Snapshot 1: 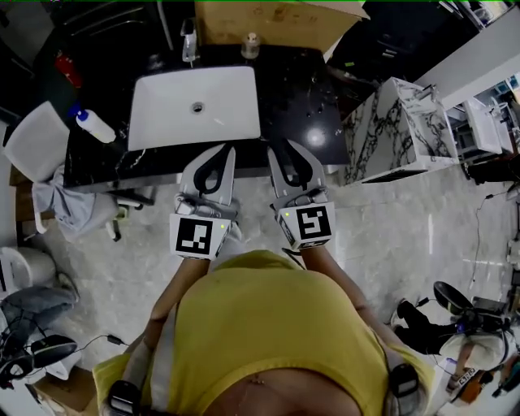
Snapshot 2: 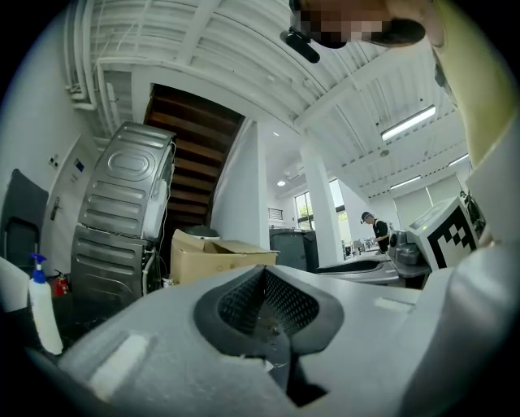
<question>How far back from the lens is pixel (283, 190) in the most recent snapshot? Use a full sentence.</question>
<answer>The camera is separated from pixel (283, 190) in the most recent snapshot by 22.3 ft.</answer>
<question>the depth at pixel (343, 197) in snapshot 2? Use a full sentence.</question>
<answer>Pixel (343, 197) in snapshot 2 sits 18.4 ft from the camera.</answer>
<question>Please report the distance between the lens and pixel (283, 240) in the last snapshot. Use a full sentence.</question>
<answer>The camera depth at pixel (283, 240) in the last snapshot is 4.0 ft.</answer>
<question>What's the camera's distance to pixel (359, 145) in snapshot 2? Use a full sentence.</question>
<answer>From where the picture was taken, pixel (359, 145) in snapshot 2 is about 6.3 ft away.</answer>
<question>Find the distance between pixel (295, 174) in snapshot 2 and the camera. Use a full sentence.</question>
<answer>Pixel (295, 174) in snapshot 2 lies at roughly 19.6 ft from the camera.</answer>
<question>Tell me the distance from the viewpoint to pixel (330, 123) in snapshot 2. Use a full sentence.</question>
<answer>The range from the camera to pixel (330, 123) in snapshot 2 is 5.2 ft.</answer>
